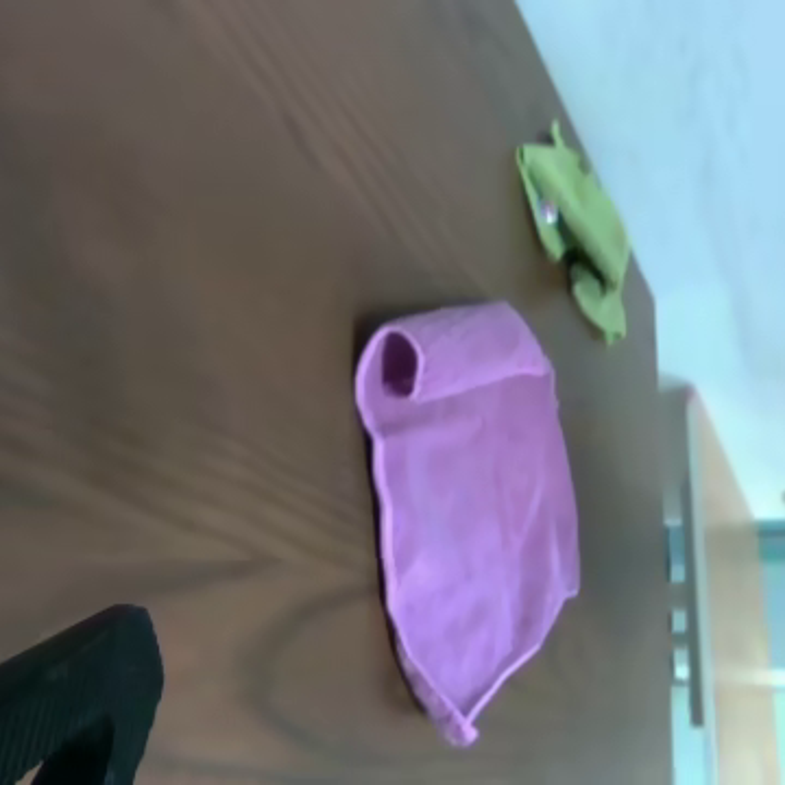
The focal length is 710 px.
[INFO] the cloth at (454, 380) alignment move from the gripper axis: 0.013 meters to the left and 0.085 meters down
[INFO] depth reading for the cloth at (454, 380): 0.373 meters
